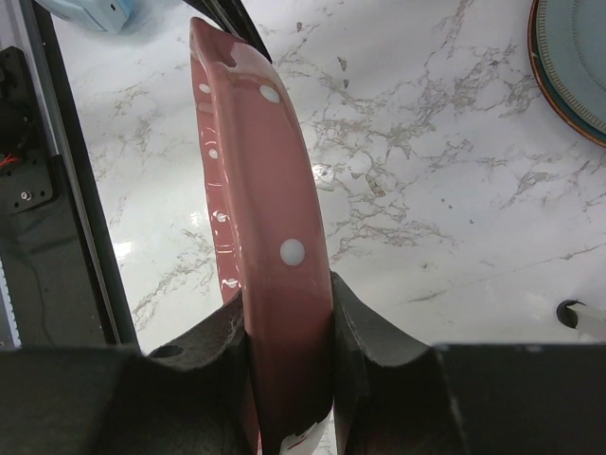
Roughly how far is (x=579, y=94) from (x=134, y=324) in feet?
1.56

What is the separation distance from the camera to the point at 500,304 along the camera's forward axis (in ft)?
1.08

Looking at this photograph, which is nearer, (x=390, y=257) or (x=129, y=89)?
(x=390, y=257)

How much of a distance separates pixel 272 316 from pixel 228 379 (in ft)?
0.09

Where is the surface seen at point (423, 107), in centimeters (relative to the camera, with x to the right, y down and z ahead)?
(11.6, -11.4, 34.8)

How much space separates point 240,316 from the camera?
0.320 ft

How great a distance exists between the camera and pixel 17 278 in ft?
1.47

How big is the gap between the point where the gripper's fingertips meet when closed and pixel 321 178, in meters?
0.23

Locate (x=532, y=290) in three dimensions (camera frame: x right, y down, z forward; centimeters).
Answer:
(20.4, 5.5, 32.3)

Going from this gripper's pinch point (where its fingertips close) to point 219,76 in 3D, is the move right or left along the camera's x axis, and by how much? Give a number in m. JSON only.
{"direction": "left", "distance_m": 0.020}

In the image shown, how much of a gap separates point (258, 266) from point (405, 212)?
28.5cm

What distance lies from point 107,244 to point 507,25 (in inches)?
18.48

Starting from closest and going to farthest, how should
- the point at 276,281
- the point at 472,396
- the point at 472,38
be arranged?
the point at 472,396 < the point at 276,281 < the point at 472,38

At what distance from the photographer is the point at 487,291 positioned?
0.33 metres

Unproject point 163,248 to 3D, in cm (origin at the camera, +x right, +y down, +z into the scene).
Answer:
(-15.2, 2.3, 40.8)

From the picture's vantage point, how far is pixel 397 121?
353mm

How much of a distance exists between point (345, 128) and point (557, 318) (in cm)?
25.6

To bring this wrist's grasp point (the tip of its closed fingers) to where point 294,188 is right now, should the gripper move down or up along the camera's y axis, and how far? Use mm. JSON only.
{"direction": "up", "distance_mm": 31}

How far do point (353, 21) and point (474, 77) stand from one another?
0.13 meters

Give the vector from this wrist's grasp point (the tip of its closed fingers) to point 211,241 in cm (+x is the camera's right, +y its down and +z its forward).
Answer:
(-9.3, -0.7, 24.6)

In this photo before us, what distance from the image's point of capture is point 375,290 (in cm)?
35.4

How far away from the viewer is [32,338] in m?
0.44

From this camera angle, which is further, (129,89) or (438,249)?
(129,89)

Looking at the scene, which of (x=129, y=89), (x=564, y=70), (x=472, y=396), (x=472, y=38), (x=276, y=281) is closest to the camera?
(x=472, y=396)

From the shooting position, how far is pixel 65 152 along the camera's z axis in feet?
1.45

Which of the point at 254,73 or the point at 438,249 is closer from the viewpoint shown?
the point at 254,73

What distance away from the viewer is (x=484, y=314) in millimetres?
332
